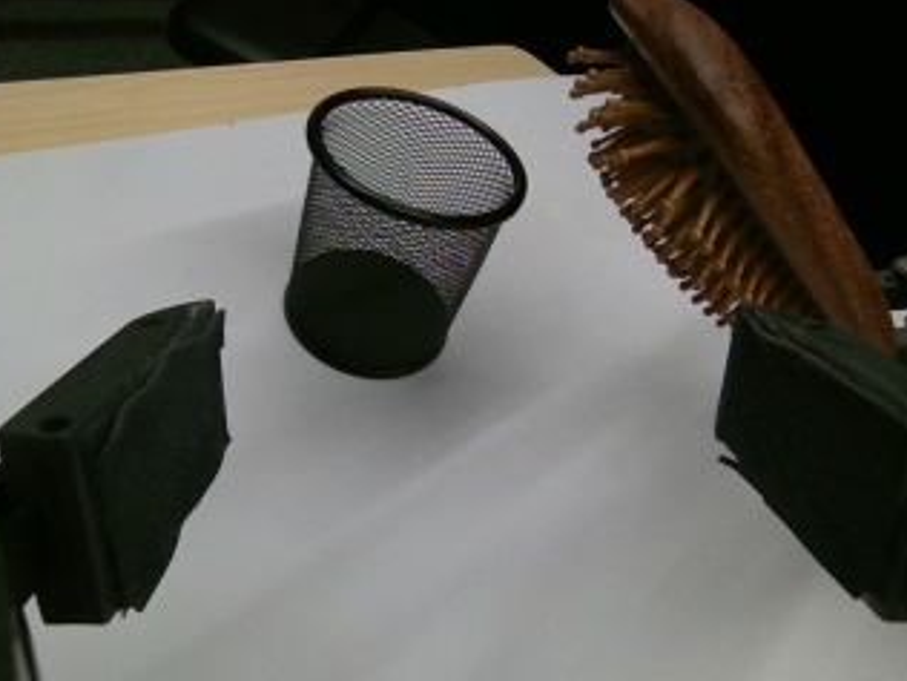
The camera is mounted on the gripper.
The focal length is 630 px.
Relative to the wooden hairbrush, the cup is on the left in the image.
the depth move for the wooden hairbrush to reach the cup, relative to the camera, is farther
